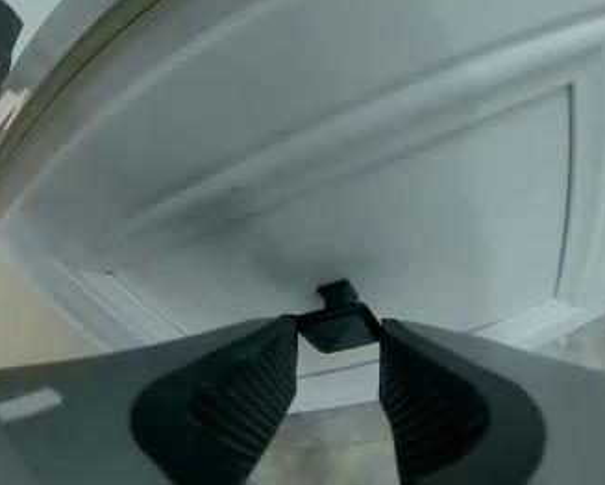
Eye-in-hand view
Query: I need to know which is nearer the camera, the surface at (202, 15) or the surface at (104, 60).
Result: surface at (202, 15)
Query: Can you tell how far the surface at (123, 6) is from the camera (centimetres)? Digits only.
Result: 17.6
Query: Under 19 centimeters from the camera, the surface at (84, 106)? Reply YES or NO.
Result: NO
Query: what's the real distance the surface at (104, 60) to the surface at (123, 6)
Measure in centimetres. Digits only.
Result: 6.0
Query: how far is it the surface at (84, 106) to the surface at (202, 15)
Measure in centimetres. Digits only.
Result: 17.9
